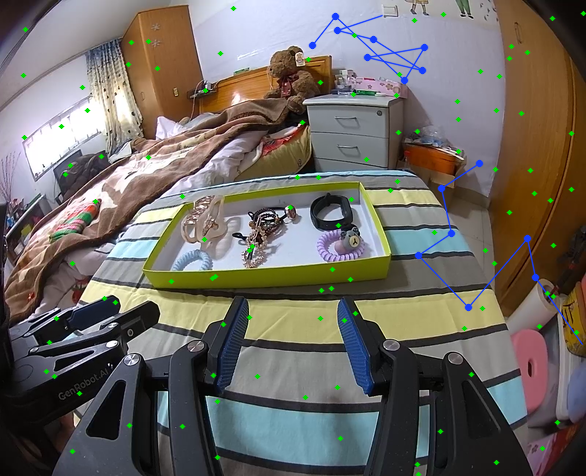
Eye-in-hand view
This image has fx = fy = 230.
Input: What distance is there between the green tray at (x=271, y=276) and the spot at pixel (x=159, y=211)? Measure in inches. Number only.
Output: 13.6
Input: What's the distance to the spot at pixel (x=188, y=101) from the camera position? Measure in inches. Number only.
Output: 67.2
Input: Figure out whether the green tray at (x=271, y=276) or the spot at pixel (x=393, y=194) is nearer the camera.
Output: green tray at (x=271, y=276)
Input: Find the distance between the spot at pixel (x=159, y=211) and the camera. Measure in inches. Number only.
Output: 16.3
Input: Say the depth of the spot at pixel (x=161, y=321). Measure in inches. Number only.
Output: 8.3
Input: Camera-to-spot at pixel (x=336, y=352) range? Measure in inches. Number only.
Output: 6.6
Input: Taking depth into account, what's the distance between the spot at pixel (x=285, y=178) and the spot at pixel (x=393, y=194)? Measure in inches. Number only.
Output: 7.7
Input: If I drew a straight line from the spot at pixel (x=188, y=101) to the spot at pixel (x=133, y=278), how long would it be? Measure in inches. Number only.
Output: 86.4
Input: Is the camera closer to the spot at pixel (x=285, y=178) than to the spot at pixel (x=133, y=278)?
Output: no
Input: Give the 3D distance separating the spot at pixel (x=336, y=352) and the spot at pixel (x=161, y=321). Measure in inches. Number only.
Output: 7.3
